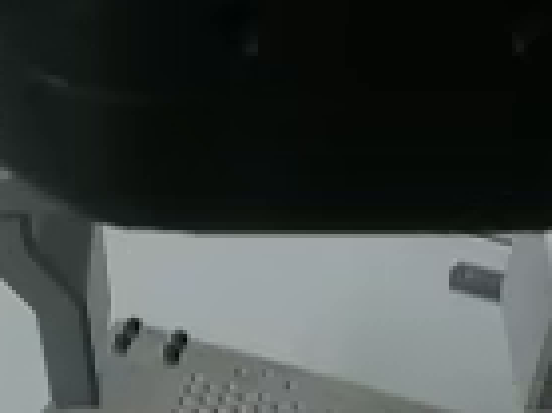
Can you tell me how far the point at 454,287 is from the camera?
1.170m

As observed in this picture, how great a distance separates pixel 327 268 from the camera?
1.180 meters

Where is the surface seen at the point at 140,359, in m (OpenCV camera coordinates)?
(-0.077, 0.087, 0.682)

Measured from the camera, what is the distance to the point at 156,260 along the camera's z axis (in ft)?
3.936

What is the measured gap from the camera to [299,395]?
69.2 cm

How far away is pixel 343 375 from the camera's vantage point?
1199 millimetres

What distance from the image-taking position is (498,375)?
1.182 metres

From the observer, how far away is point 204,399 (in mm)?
648

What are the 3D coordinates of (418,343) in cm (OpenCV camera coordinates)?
(14.1, 13.5, 118.6)

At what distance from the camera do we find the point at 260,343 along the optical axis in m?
1.205

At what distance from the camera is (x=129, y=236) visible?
1.197 metres
